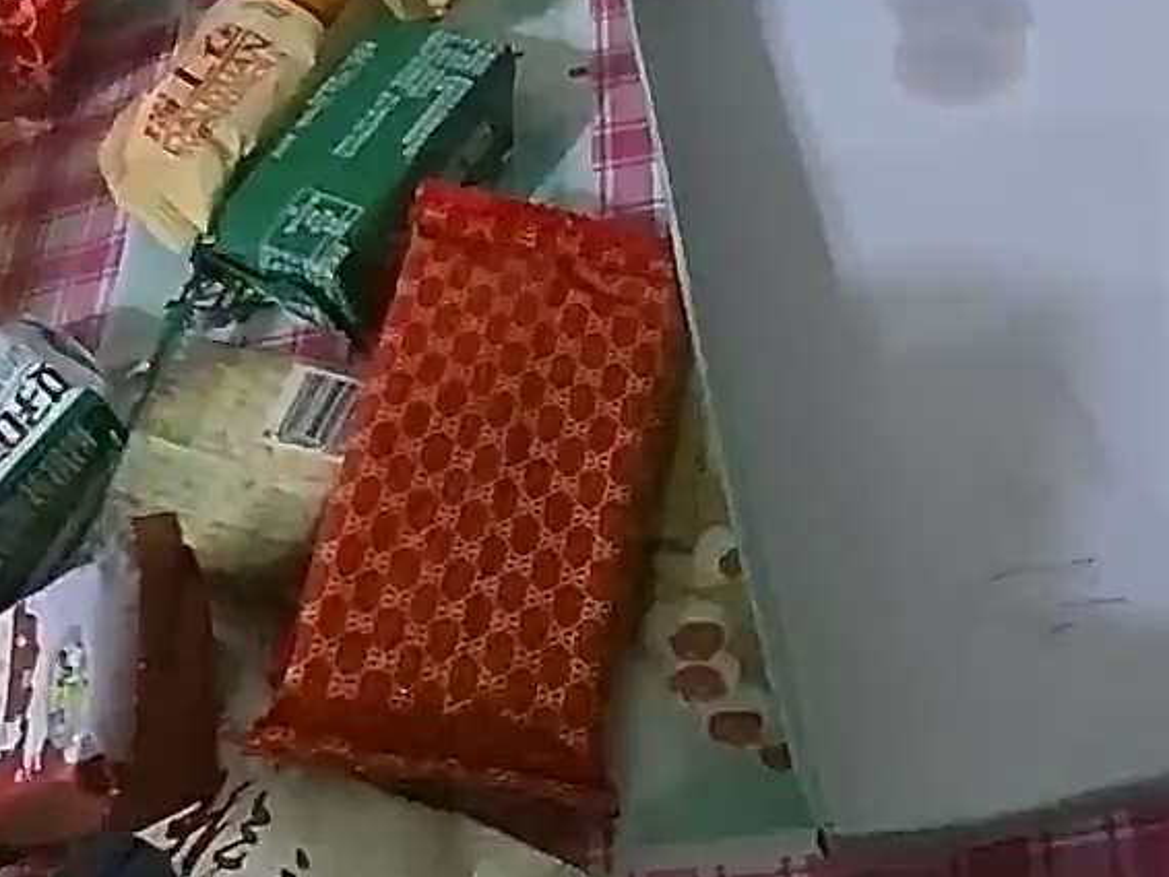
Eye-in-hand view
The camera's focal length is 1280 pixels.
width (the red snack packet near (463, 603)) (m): 0.054
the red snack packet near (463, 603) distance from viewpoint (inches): 8.3
